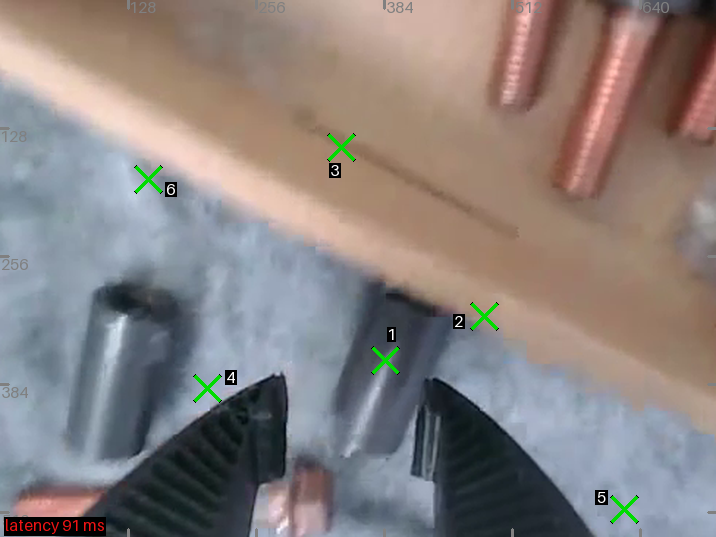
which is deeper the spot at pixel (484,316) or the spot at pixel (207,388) the spot at pixel (207,388)
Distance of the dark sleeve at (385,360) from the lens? 5.3 inches
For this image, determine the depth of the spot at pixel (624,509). 5.9 inches
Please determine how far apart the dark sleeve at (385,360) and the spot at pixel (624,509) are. 2.7 inches
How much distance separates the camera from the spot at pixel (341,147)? 4.9 inches
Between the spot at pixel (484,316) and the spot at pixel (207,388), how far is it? 2.9 inches
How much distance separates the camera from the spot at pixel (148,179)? 5.2 inches
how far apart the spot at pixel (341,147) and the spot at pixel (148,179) 1.6 inches
